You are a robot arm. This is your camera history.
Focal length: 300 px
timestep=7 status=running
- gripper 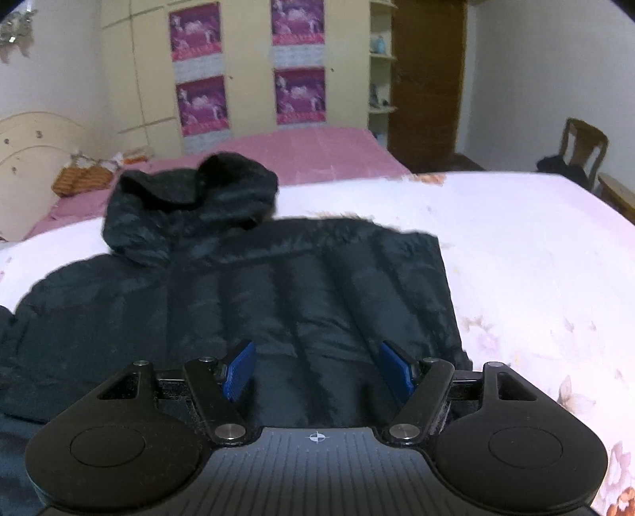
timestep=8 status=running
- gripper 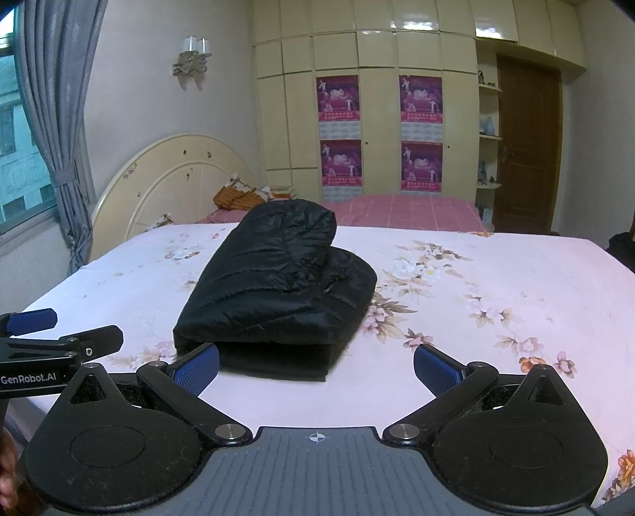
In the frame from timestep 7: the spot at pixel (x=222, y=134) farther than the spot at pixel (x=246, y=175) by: 166 centimeters
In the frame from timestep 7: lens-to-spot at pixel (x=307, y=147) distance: 146 centimeters
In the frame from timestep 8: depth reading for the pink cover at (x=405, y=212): 185 centimeters
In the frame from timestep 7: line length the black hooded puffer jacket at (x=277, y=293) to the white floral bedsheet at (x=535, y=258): 34 centimeters
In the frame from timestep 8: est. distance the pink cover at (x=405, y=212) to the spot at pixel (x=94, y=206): 182 centimeters
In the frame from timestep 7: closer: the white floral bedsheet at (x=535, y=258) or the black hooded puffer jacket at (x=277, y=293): the black hooded puffer jacket
